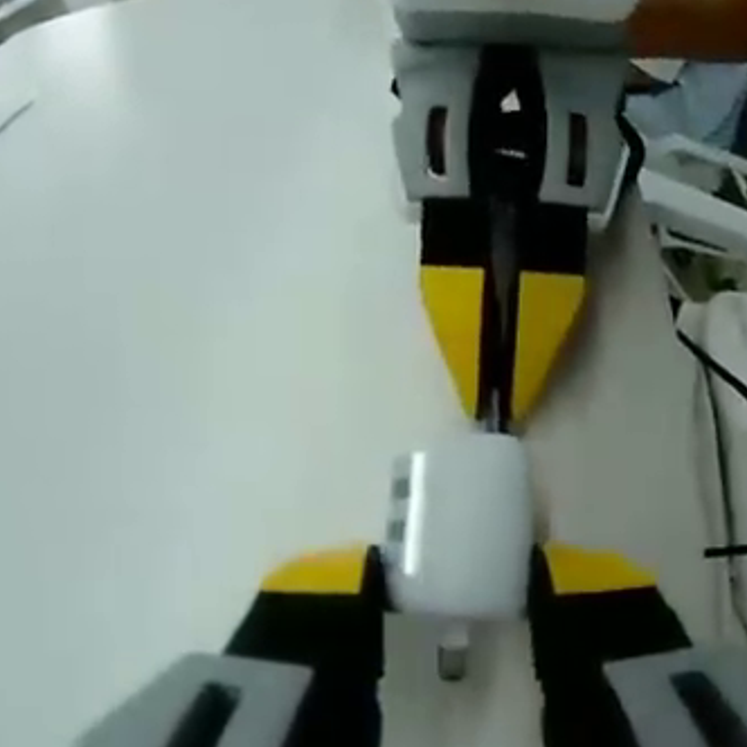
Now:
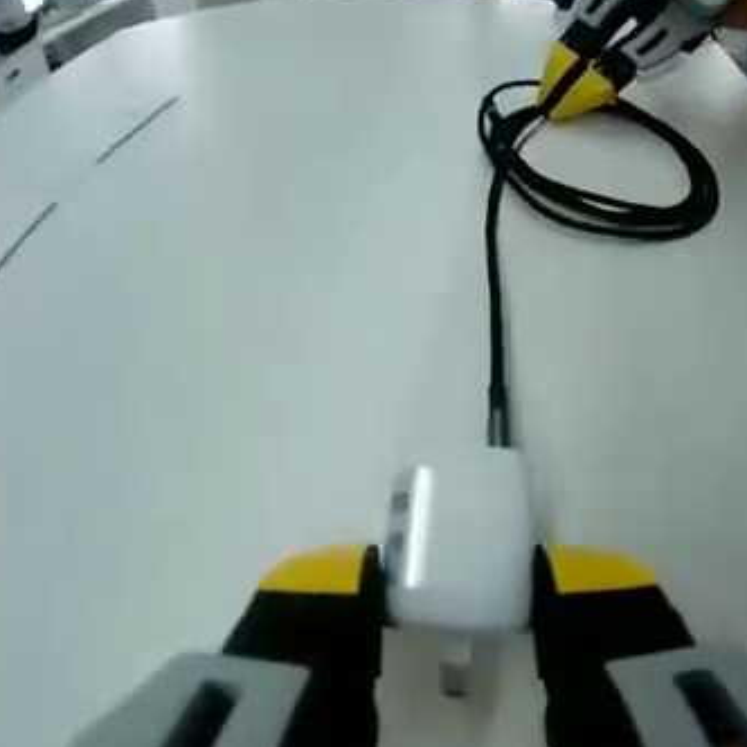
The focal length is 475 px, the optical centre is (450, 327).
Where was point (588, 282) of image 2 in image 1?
[263, 224]
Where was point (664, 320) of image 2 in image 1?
[324, 252]
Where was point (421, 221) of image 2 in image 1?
[153, 189]
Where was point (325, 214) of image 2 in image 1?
[90, 193]
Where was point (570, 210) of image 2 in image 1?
moved
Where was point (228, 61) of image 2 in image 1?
[82, 63]
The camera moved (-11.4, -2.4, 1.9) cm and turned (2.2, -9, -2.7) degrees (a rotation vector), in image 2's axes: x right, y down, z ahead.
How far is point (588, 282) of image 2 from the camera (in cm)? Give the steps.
In image 1: (263, 224)
Lens distortion: too large to triangulate
Depth by eye ≈ 20.3 cm
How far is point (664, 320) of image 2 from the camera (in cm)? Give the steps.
In image 1: (324, 252)
Lens distortion: too large to triangulate
Depth by eye ≈ 18.9 cm
